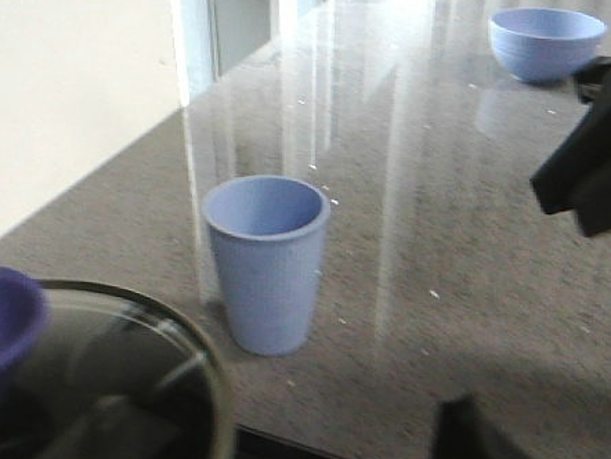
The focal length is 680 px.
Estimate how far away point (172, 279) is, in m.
0.56
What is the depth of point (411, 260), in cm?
58.5
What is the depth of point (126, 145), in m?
0.77
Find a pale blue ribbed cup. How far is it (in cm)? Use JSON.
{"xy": [266, 219], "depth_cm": 49.2}
